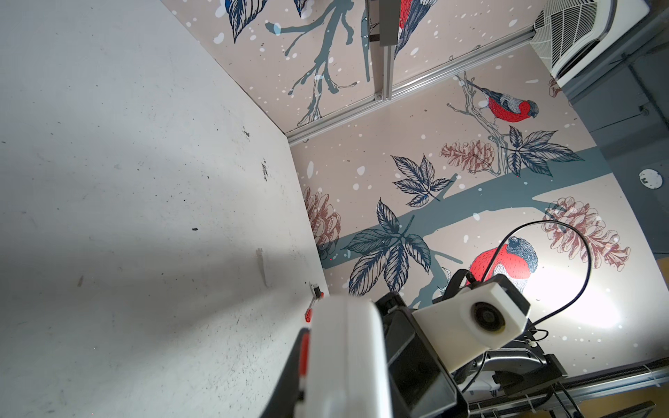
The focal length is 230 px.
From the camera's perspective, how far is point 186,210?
0.302 meters

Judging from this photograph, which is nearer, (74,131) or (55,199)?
(55,199)

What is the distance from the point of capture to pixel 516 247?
0.741 meters

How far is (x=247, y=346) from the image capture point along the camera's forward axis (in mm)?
330

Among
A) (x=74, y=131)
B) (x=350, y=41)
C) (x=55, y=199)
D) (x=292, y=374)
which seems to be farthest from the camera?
(x=350, y=41)

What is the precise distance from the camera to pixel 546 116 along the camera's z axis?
0.771m

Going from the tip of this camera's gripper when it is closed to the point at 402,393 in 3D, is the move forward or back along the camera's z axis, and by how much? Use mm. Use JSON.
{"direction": "forward", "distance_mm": 84}

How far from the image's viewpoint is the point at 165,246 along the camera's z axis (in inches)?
10.07

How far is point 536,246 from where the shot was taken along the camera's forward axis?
0.730 m

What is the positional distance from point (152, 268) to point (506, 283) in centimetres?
31.7

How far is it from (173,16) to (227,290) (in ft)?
1.498

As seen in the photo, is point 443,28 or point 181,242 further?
point 443,28

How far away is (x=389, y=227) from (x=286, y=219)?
1.265 ft

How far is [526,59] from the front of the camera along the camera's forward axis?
820 millimetres

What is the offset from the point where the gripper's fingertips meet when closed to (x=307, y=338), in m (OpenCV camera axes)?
(-0.008, -0.008, -0.013)

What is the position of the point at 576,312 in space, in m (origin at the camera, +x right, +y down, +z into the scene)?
(0.720, 0.301, 0.694)

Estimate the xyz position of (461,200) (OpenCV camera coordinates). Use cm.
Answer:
(43.4, -1.1, 79.3)

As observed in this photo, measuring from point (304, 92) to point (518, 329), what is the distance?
77.9cm

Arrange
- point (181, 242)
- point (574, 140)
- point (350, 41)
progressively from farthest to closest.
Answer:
1. point (574, 140)
2. point (350, 41)
3. point (181, 242)

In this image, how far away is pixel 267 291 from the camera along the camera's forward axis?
1.399ft

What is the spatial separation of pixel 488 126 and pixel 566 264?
0.463 m

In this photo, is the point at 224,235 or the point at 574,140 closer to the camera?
the point at 224,235

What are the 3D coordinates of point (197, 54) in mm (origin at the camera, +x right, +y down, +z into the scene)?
(-262, -271, 455)

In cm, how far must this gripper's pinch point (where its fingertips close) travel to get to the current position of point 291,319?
43.0

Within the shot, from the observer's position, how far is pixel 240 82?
65.1 cm

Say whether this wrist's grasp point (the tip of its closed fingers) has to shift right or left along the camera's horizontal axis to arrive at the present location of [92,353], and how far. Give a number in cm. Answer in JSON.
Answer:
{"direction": "left", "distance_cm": 17.4}

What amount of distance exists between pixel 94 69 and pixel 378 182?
0.754 metres
